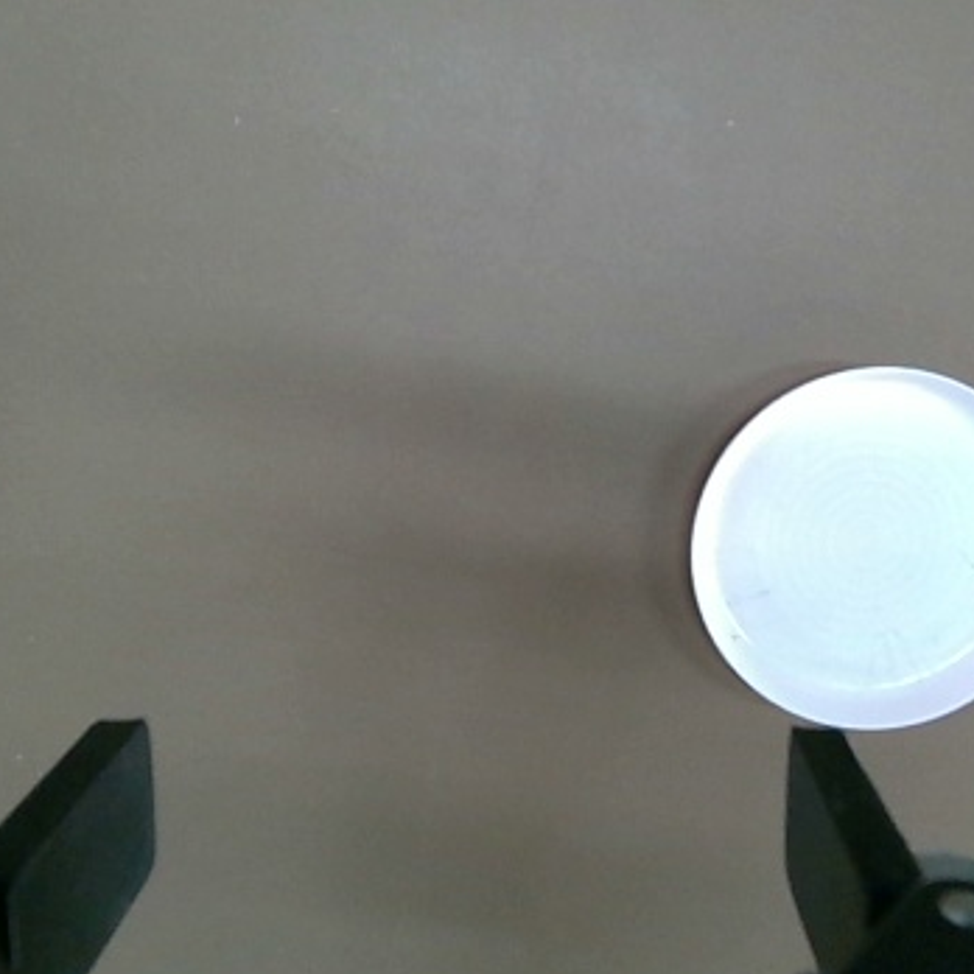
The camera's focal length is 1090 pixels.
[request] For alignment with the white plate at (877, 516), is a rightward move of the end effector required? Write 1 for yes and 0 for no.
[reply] 1
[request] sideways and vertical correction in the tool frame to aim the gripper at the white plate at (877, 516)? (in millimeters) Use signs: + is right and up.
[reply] (178, -64)
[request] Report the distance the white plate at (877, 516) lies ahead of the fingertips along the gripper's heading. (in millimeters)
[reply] 377
